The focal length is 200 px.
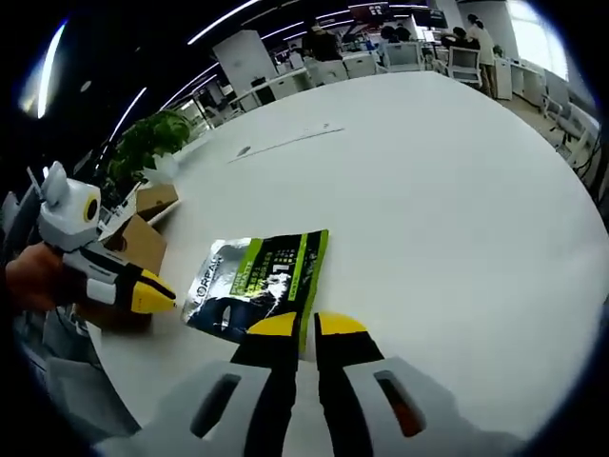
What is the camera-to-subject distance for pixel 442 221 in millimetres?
160

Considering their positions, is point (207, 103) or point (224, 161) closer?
point (224, 161)

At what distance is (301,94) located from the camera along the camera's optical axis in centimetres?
73.7

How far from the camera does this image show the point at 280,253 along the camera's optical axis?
0.201 meters

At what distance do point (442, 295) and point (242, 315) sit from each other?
0.571 ft

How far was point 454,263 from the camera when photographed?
5.20 inches

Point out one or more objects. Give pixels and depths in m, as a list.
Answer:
- green plant [147,138]: 0.492 m
- box [138,243]: 0.247 m
- sachet [262,281]: 0.186 m
- table [428,190]: 0.189 m

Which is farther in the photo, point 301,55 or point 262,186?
point 301,55

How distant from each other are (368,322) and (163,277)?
0.307 m

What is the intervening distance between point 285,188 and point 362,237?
144mm

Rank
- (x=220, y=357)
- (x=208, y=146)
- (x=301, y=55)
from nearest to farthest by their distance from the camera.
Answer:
(x=220, y=357) < (x=208, y=146) < (x=301, y=55)

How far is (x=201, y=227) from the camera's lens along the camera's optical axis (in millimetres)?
306

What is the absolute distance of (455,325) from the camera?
102mm

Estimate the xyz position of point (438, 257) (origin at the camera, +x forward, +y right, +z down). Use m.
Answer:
(0.142, 0.113, 0.027)

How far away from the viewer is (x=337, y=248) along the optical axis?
18.8 centimetres

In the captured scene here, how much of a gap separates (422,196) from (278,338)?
0.194 meters

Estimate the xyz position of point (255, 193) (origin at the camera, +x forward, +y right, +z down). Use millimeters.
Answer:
(306, -78, -49)

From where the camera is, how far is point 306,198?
0.826 feet
